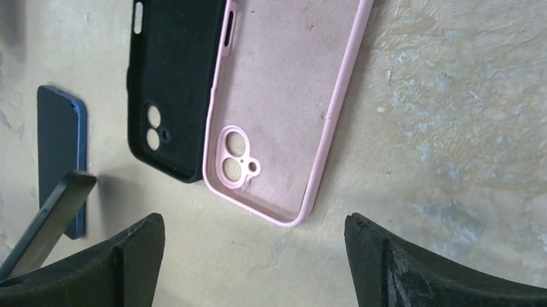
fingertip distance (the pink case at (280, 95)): 3.0 in.
